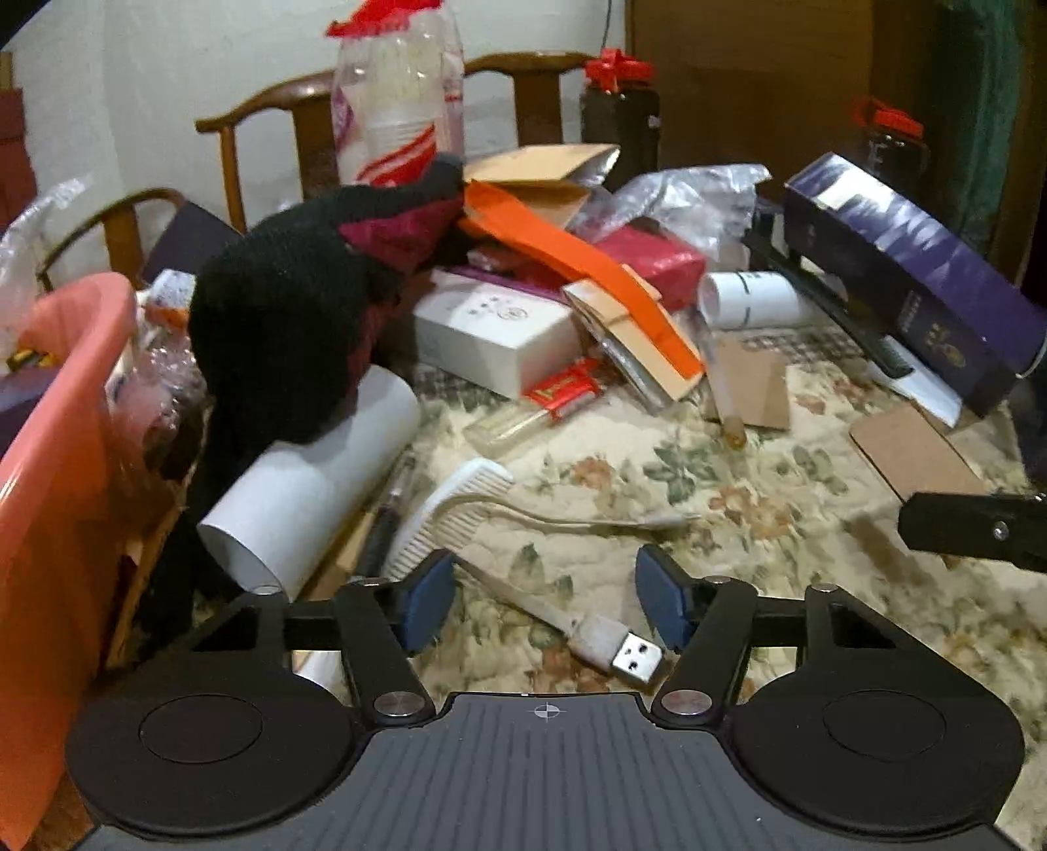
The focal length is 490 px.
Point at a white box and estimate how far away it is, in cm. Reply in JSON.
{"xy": [492, 335], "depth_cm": 22.5}
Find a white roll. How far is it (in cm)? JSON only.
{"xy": [270, 530], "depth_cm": 13.4}
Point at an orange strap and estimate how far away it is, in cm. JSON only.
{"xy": [492, 208], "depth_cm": 24.9}
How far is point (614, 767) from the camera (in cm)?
4.8
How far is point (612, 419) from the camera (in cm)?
22.6
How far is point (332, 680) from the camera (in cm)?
13.3
